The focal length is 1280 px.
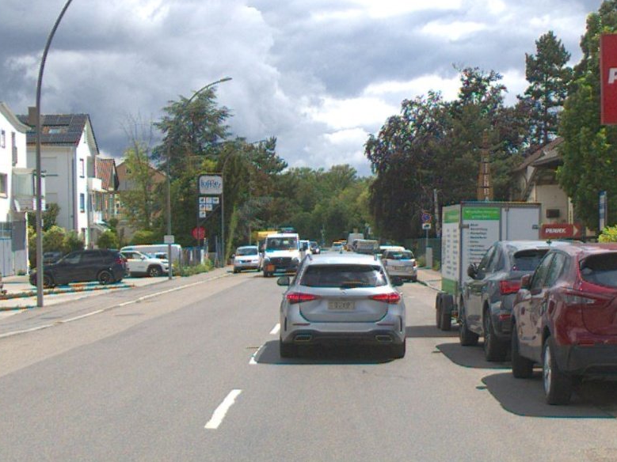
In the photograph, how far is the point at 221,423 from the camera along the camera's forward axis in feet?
38.2

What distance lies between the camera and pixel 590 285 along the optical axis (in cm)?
1256

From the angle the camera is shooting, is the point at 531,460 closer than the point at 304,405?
Yes

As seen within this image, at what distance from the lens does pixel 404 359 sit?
705 inches

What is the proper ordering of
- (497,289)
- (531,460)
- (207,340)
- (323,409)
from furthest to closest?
(207,340)
(497,289)
(323,409)
(531,460)

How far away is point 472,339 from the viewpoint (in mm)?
20511

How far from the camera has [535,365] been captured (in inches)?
619

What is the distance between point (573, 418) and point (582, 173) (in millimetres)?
31086

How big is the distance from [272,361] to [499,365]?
3.18m

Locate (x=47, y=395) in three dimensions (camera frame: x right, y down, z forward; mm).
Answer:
(-2902, 1750, 14345)

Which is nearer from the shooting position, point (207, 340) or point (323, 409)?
point (323, 409)

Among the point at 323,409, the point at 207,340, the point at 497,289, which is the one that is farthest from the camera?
the point at 207,340

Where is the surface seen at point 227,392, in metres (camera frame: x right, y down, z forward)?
(-0.90, 1.72, 14.29)

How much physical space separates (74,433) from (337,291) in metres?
6.46

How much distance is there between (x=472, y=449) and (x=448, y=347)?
10.4 meters

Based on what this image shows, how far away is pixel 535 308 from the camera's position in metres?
14.3

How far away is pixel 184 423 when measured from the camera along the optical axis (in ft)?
38.1

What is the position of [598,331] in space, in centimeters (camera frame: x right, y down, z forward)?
(284, 94, 1241)

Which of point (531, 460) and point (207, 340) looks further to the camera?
point (207, 340)

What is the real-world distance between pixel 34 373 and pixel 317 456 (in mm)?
8346

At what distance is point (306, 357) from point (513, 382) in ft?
14.5

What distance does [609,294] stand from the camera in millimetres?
12345

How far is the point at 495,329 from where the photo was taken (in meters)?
17.7
